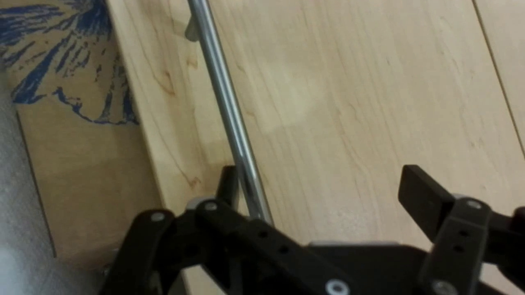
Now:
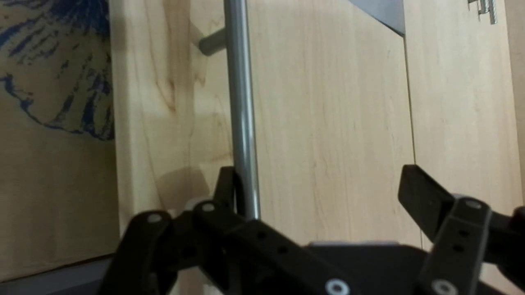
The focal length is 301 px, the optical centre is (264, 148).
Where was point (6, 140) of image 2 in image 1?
[70, 139]
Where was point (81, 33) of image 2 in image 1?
[105, 39]
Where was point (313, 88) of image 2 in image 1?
[339, 29]
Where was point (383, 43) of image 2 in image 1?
out of view
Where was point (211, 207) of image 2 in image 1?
on the gripper
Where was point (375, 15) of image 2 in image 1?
out of view
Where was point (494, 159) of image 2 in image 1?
out of view
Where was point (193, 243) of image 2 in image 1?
on the gripper
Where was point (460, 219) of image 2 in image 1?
on the gripper
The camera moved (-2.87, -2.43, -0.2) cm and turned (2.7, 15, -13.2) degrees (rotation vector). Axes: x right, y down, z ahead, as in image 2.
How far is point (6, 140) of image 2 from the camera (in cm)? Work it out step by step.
Same point in image 1: (70, 139)
Lens distortion: small
With the camera's turn undone = (70, 139) rotated by (-2.7, -15, 13.2) degrees = (-58, 87)
Parallax in x = -58 - 6 = -64 px
Pixels from centre = -58 - 264 = -322 px
Depth = (focal length * move right - pixels from centre * move ahead) / parallax = (301 * (-2.87) - (-322) * (-0.2)) / (-64) = (-863.87 - 64.4) / (-64) = -928.27 / (-64) = 14.5 cm
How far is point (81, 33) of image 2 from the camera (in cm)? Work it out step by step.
Same point in image 1: (105, 39)
Lens distortion: small
With the camera's turn undone = (105, 39) rotated by (-2.7, -15, 13.2) degrees = (26, -12)
Parallax in x = 26 - 81 = -55 px
Pixels from centre = 26 - 264 = -238 px
Depth = (focal length * move right - pixels from centre * move ahead) / parallax = (301 * (-2.87) - (-238) * (-0.2)) / (-55) = (-863.87 - 47.6) / (-55) = -911.47 / (-55) = 16.6 cm
